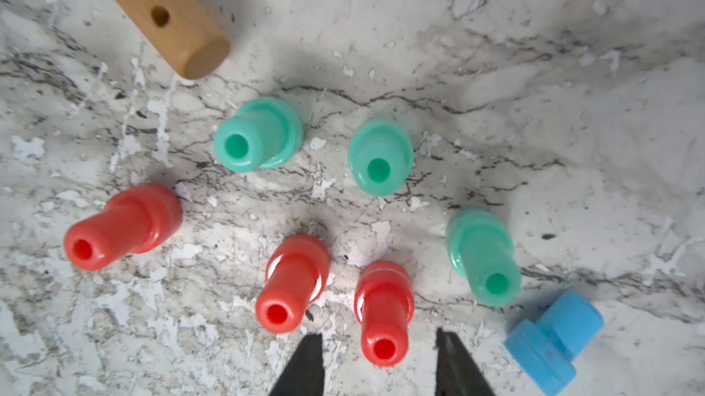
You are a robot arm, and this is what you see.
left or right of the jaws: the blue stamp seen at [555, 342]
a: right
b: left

a

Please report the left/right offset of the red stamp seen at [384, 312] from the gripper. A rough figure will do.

4mm right

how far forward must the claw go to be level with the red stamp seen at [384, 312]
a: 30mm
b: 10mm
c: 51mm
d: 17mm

a

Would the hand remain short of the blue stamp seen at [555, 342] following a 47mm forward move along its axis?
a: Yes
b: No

b

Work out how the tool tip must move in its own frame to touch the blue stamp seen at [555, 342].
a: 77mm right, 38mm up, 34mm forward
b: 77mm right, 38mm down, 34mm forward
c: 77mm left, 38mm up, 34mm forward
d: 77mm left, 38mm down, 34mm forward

b

